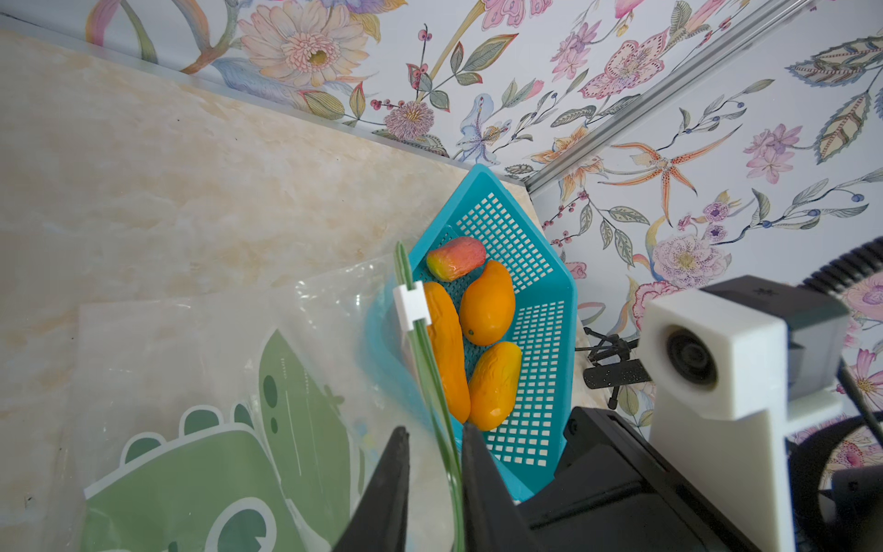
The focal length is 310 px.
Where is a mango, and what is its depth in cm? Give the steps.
Location: (461, 255)
Edge pixels: (448, 242), (465, 275)
Size in pixels = √((465 - 448)² + (275 - 242)²) = 37 px
Actual size ≈ 5.1 cm
Distance from the camera = focal length · actual size / size in pixels = 310 · 5.1 / 37 = 42.7 cm
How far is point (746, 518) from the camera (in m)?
0.100
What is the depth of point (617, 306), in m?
0.752
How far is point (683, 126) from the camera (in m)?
0.658
